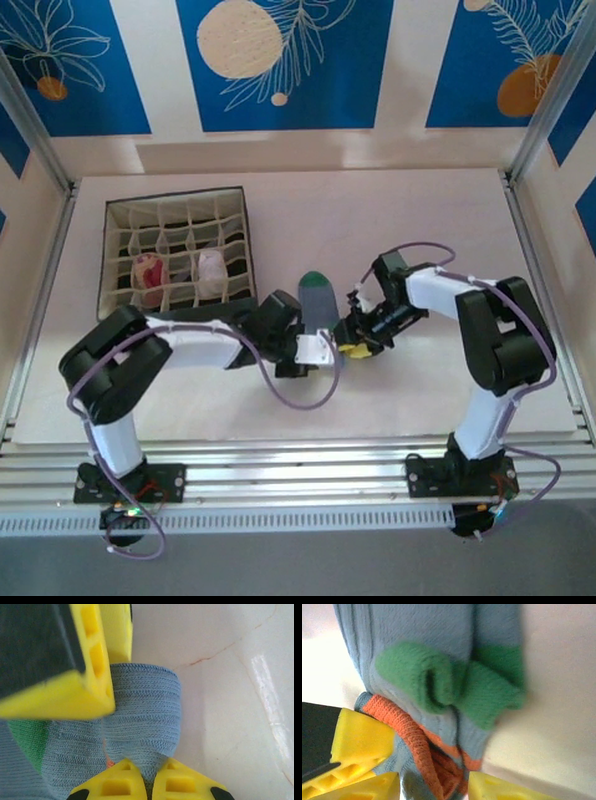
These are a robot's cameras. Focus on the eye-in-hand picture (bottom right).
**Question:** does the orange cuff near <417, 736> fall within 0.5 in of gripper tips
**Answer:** No.

